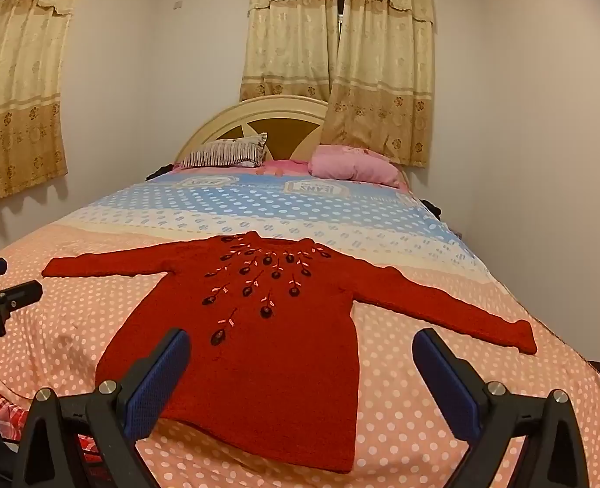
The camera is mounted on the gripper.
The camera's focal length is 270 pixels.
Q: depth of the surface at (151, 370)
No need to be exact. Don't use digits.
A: Eight centimetres.
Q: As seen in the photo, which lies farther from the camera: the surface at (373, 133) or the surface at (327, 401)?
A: The surface at (373, 133).
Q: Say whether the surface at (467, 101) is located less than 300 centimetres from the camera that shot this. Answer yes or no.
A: Yes.
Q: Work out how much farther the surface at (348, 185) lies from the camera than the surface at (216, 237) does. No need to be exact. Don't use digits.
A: Seventy-five centimetres.
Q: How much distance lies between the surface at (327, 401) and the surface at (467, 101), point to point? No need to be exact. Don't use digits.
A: Two hundred thirty-eight centimetres.
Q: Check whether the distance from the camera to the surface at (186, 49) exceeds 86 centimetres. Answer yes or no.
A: Yes.
